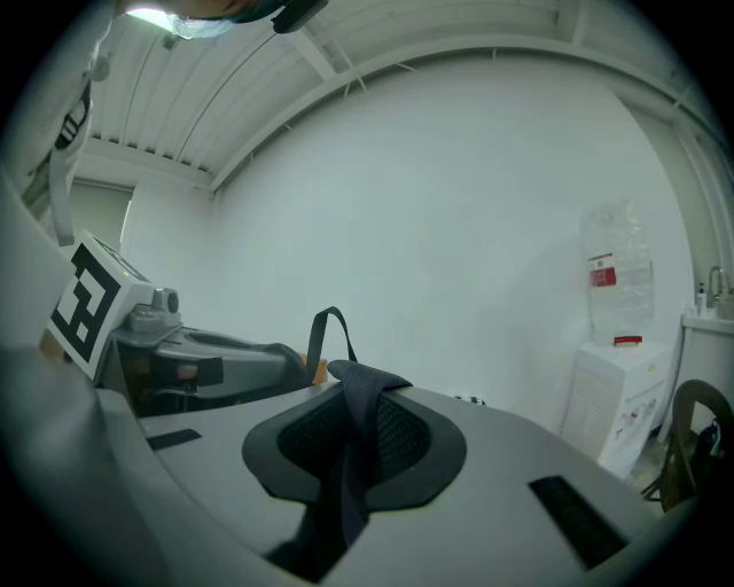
Prompt: Compared with the spot at column 368, row 264, is the spot at column 430, row 288 farther from the camera? Write 1 for yes and 0 for no.
Response: 0

Prompt: Guess how far the spot at column 500, row 201 is from the lens. [metres] A rough figure will do. Number only.
Response: 0.58

Prompt: In this picture, how far from the camera is the spot at column 234, row 265 in metres? A rough figure will do. Number only.
Response: 1.50

